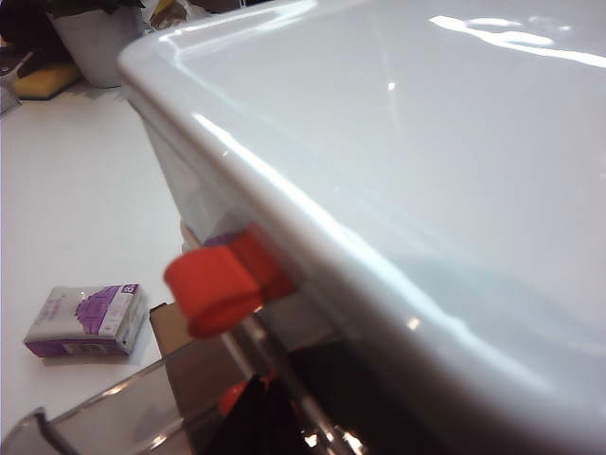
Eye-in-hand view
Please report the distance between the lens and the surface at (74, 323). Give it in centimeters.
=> Approximately 32.4 cm.
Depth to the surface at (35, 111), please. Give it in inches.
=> It's about 29.9 in away.
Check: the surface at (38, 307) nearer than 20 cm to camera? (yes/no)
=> no
